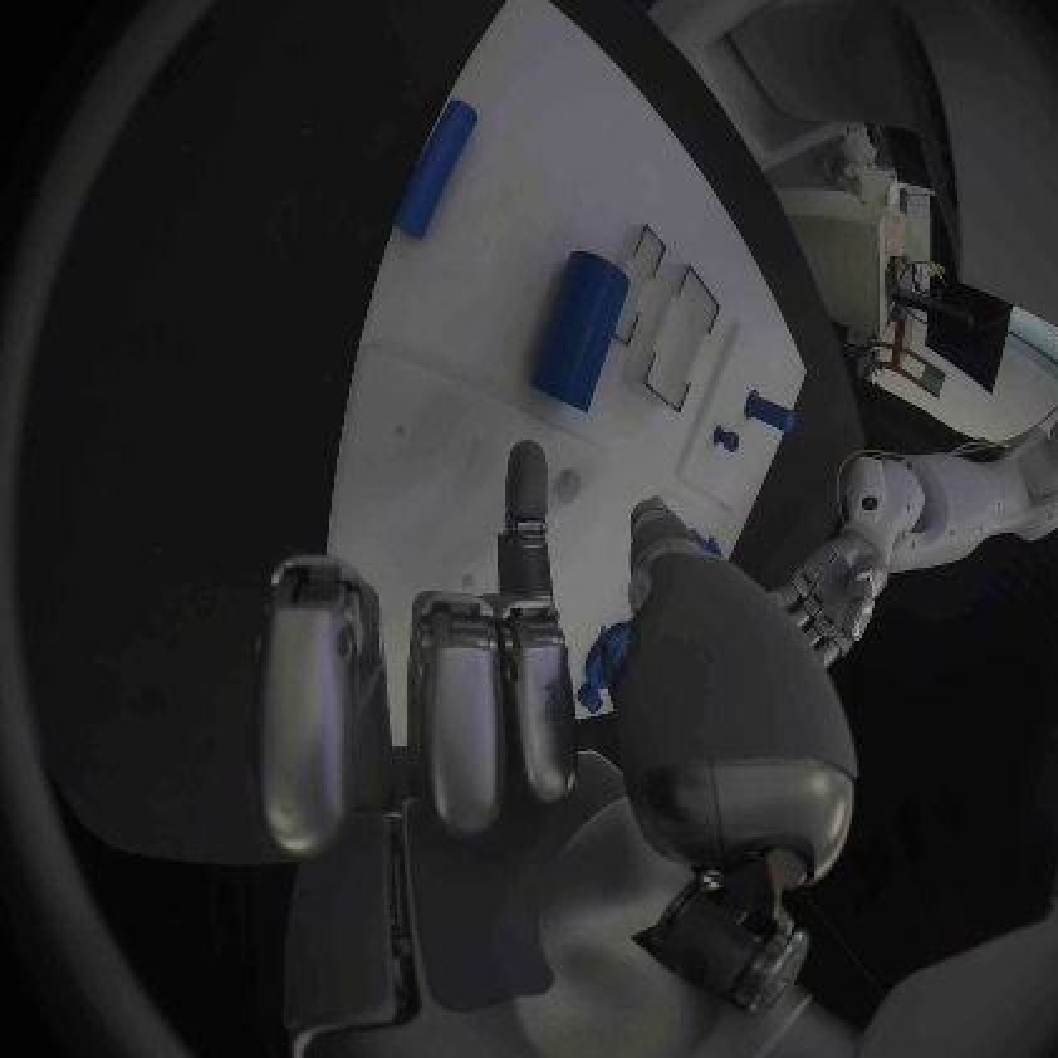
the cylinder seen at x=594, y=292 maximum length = 2.3 in
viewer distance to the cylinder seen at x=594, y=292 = 5.4 in
